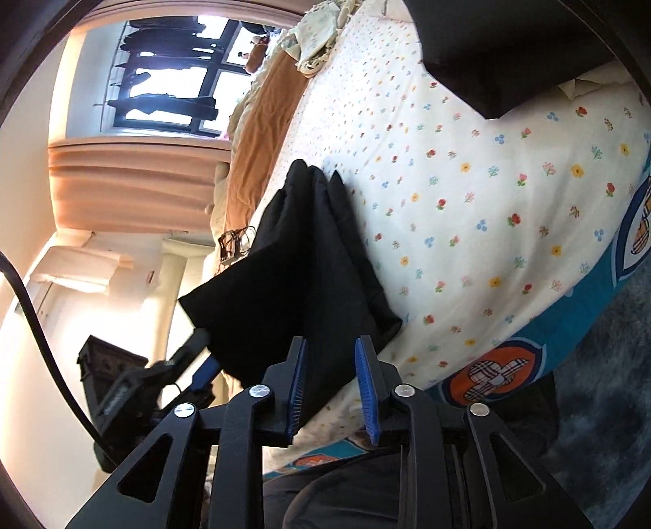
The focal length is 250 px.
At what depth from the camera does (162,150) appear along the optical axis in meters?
1.271

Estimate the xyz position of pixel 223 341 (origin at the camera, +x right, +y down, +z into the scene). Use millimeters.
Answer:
(-92, 51, 201)

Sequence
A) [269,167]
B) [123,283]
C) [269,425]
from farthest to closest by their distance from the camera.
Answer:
1. [123,283]
2. [269,167]
3. [269,425]

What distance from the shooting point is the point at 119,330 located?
1.240 metres

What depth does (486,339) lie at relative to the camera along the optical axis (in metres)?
0.133

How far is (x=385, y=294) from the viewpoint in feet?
0.636

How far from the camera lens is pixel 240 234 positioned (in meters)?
1.021

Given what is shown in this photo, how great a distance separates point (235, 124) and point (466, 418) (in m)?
1.441

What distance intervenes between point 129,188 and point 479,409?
2.201m

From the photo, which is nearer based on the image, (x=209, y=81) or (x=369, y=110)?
(x=369, y=110)

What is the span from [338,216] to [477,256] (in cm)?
15.0

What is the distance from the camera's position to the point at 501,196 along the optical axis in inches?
4.44

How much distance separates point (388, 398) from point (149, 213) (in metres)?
2.208

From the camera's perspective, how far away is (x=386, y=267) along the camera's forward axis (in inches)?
7.83

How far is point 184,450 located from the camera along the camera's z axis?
0.154ft

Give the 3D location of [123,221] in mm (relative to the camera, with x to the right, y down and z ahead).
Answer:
(-1727, -512, 1535)

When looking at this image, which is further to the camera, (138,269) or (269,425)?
(138,269)
